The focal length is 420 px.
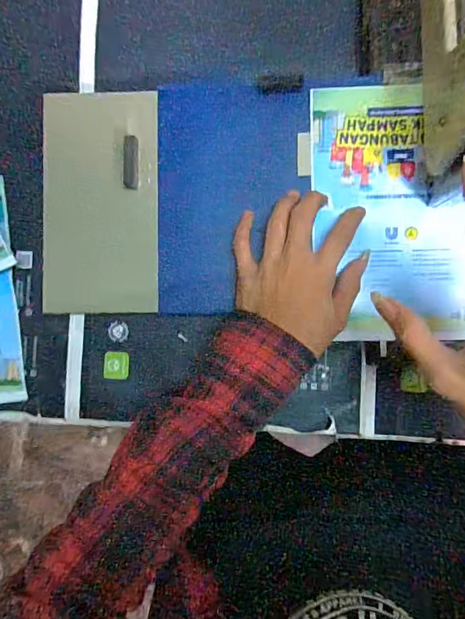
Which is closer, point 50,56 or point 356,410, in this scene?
point 356,410

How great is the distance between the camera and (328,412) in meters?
0.391

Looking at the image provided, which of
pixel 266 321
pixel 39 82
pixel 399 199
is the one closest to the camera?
pixel 266 321

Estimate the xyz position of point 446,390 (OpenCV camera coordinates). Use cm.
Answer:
(12.4, 4.7, 24.6)

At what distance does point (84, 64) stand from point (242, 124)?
0.181 meters

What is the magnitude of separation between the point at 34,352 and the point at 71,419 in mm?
77

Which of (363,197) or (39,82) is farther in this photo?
(39,82)

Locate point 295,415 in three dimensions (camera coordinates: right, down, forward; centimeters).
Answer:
(5.8, 9.8, 38.9)

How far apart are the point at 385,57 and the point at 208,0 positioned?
181 millimetres

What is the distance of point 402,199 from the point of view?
0.366m

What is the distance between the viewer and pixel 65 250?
387mm

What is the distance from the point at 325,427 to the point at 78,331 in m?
0.253

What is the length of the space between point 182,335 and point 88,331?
0.101 m

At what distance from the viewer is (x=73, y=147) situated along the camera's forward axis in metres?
0.383

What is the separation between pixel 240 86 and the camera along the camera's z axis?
0.384 meters

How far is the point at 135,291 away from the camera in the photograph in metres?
0.386

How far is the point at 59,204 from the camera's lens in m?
0.384

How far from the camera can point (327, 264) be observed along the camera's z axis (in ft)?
1.110

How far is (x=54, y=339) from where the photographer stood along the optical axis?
41.9cm

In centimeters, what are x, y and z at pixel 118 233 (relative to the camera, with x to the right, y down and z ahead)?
(-10.5, -7.0, 38.7)

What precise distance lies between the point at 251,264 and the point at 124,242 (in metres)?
0.122

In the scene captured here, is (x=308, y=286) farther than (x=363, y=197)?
No

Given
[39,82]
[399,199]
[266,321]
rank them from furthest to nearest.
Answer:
[39,82] → [399,199] → [266,321]
